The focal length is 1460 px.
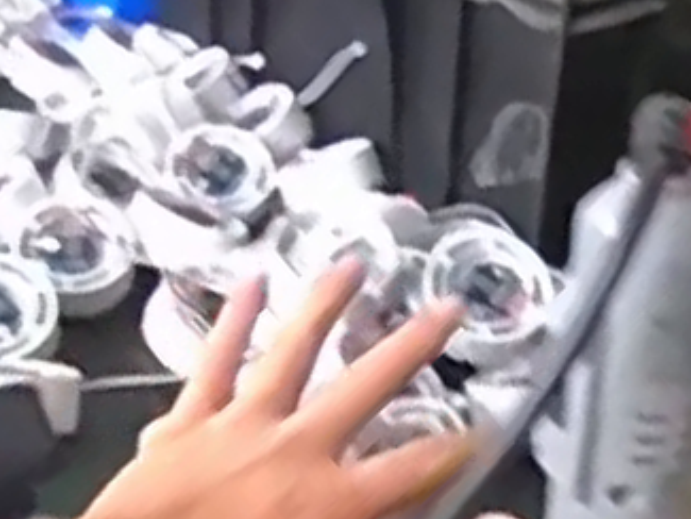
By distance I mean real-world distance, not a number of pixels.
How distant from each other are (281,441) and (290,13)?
0.36 m

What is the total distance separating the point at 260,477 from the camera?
472 millimetres

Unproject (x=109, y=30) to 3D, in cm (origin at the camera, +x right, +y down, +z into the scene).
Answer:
(-14.0, -13.6, 88.2)

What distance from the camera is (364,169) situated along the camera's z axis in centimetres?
75.7

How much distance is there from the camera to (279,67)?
805 millimetres

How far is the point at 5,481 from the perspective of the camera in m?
0.40

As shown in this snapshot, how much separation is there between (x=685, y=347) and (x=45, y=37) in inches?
26.76

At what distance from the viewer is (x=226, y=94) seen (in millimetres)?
826

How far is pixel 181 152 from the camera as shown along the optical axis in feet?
2.50

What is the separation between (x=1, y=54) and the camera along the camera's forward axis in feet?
2.92

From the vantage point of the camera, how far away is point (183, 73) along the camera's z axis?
0.85m

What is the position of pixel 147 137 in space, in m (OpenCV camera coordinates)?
(-0.102, -0.063, 0.763)

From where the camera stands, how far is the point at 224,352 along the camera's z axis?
52.0cm

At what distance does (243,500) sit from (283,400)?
0.147ft

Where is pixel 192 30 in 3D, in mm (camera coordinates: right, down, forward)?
(-90, -136, 876)
